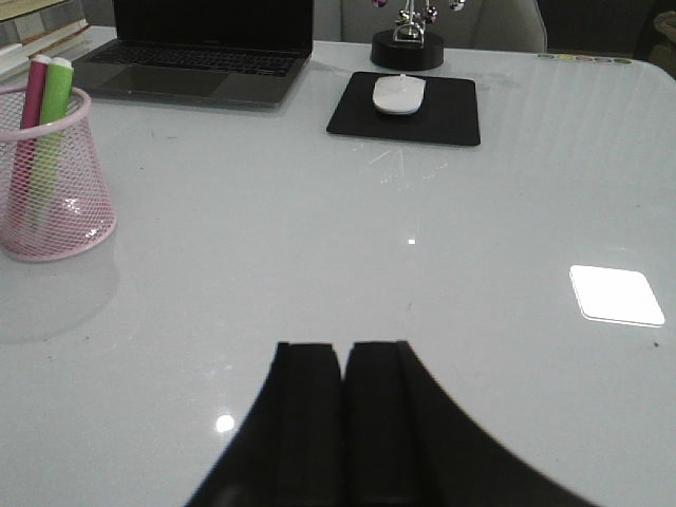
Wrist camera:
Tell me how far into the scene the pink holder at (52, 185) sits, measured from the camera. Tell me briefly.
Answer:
It's roughly 0.346 m from the lens.
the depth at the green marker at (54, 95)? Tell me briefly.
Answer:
I'd estimate 0.360 m.
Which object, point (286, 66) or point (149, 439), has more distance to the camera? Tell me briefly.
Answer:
Point (286, 66) is deeper.
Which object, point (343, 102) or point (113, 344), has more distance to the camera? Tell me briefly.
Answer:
The more distant is point (343, 102).
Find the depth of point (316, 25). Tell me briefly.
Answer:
Roughly 0.938 m from the viewpoint.
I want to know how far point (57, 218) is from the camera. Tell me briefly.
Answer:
Approximately 0.360 m.
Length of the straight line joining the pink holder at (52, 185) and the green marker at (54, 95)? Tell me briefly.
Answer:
0.065 m or so.
